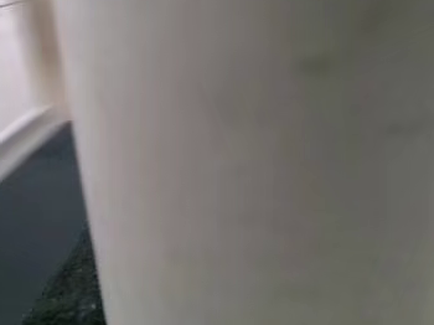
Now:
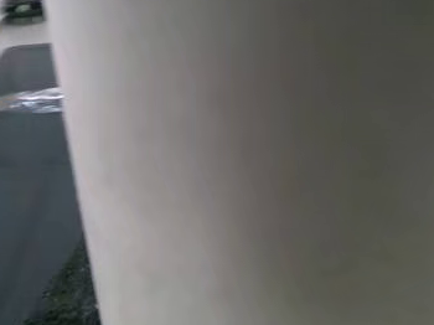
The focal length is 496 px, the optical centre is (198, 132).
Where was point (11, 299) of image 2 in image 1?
hidden
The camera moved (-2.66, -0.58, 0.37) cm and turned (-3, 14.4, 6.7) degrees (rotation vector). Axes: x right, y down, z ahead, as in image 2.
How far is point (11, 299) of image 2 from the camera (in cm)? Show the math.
Match in image 1: hidden, so can't triangulate
Estimated depth ≈ 28.6 cm
